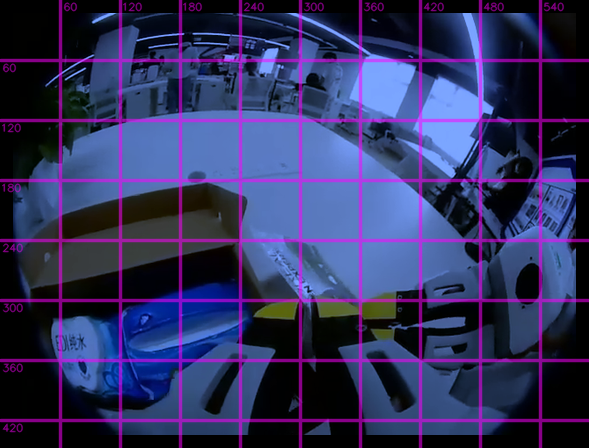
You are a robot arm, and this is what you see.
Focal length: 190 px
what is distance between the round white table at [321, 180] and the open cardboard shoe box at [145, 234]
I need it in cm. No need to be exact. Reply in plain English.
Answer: About 39 centimetres, straight-line.
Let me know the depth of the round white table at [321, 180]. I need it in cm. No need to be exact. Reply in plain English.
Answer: Roughly 45 centimetres from the viewpoint.
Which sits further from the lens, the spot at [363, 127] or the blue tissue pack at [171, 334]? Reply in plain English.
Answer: The spot at [363, 127] is deeper.
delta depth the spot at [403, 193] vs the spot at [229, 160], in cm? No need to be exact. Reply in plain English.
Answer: About 16 centimetres further away.
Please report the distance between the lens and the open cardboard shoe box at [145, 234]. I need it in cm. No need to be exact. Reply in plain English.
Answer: About 17 centimetres.
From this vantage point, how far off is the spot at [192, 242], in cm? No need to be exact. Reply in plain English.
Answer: 15 centimetres from the camera.
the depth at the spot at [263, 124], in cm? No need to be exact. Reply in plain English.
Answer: Its depth is about 67 centimetres.
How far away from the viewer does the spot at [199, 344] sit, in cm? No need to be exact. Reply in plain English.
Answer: 10 centimetres, roughly.
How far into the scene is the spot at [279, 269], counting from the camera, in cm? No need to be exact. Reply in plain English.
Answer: Maybe 13 centimetres.
